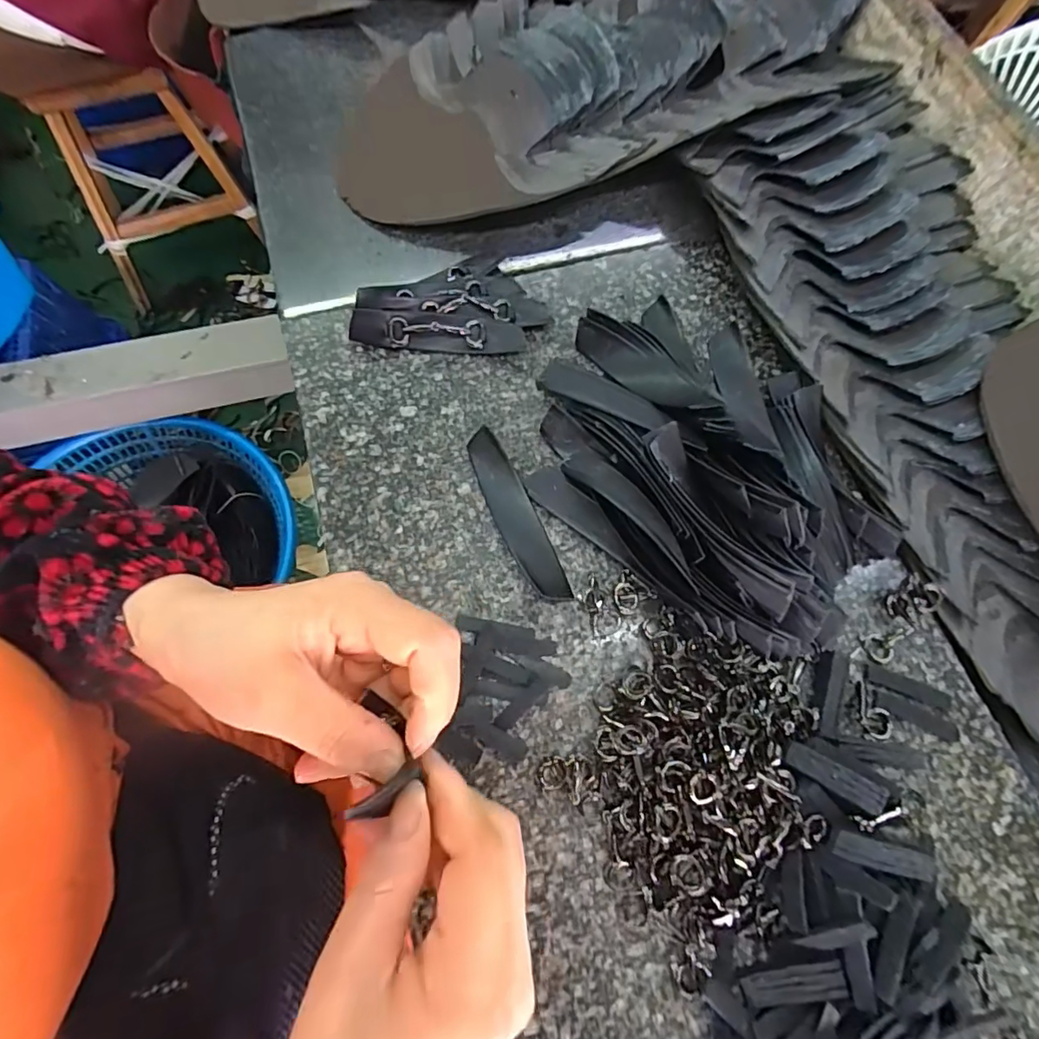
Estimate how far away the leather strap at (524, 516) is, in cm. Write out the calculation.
Edges: (474, 433), (559, 601)
Physical size ≈ 11.7 cm
Size in the image = √((559 − 474)² + (601 − 433)²) = 188 px
Focal length ≈ 530 px
Distance = focal length × physical size / size in the image = 530 × 11.7 / 188 = 33.0 cm
